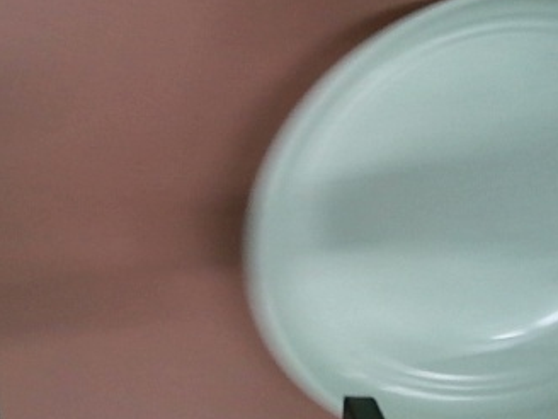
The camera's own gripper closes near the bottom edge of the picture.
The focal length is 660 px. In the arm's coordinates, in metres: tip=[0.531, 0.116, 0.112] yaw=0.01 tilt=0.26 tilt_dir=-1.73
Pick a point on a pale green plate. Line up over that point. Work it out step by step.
Pale green plate: pixel (526, 130)
Spot straight below the gripper: (201, 217)
Offset right in the image ~ 0.126 m
Offset up in the image ~ 0.039 m
Image right, in the arm's axes = (cos(yaw), sin(yaw)) = (cos(0.01), sin(0.01)) = (1.000, 0.010)
Image up, in the arm's axes = (-sin(yaw), cos(yaw)) = (-0.010, 1.000)
Move = offset right * image right + offset up * image up = 0.126 * (1.000, 0.010) + 0.039 * (-0.010, 1.000) = (0.126, 0.040) m
Target = tip + move = (0.531, 0.116) + (0.126, 0.040) = (0.657, 0.156) m
Length of the move = sqrt(0.126**2 + 0.040**2) = 0.132 m
Lined up before moving (within 0.02 m)? 0.132 >= 0.02, so no
